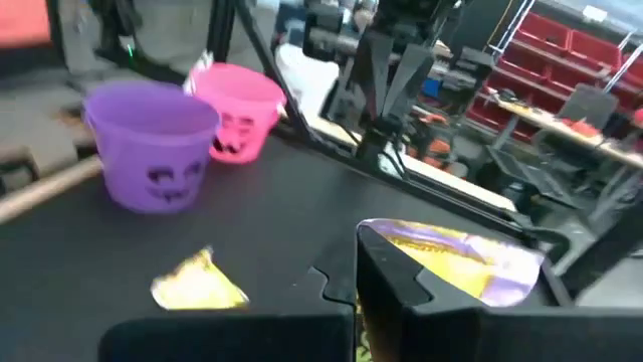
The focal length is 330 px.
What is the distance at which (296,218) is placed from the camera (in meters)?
0.489

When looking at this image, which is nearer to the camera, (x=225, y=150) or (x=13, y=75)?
(x=225, y=150)

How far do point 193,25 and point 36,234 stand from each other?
3.936 m

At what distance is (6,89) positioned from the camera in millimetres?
1897

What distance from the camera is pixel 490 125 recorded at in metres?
3.536

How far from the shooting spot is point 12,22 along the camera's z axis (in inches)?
71.91

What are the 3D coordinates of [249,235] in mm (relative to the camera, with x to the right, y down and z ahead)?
(-99, 71, 429)

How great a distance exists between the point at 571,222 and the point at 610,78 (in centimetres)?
157.4

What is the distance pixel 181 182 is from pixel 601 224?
12.474 feet

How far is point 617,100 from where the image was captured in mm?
2996

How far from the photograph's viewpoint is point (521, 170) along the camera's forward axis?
2.114 meters

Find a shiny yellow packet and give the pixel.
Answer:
[452,260]

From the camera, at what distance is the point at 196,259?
1.162ft

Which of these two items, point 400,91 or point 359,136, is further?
point 359,136

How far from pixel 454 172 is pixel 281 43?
1.608m

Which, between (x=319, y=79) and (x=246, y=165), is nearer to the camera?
(x=246, y=165)

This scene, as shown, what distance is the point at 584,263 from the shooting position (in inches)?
65.86

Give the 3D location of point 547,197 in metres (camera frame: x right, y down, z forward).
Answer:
(1.315, 0.094, 1.914)
